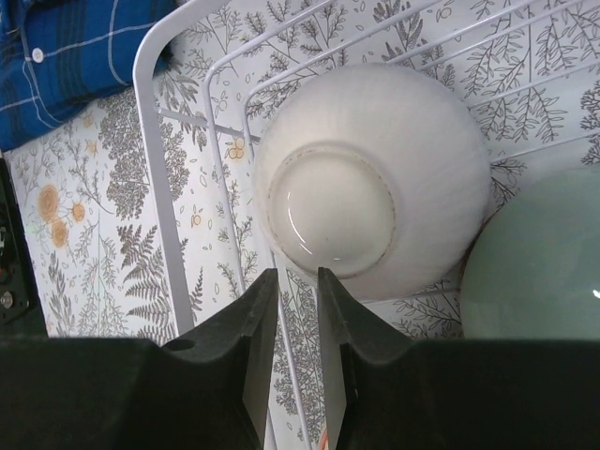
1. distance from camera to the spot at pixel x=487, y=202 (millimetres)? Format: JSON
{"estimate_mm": 161}
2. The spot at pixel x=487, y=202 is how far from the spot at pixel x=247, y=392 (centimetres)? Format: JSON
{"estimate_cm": 13.3}
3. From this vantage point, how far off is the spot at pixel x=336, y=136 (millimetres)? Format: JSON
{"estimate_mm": 140}
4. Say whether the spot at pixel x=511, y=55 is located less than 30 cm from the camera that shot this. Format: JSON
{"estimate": true}
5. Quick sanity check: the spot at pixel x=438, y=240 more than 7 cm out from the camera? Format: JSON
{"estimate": true}
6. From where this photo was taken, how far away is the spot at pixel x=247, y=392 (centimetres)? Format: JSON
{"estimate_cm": 7.9}
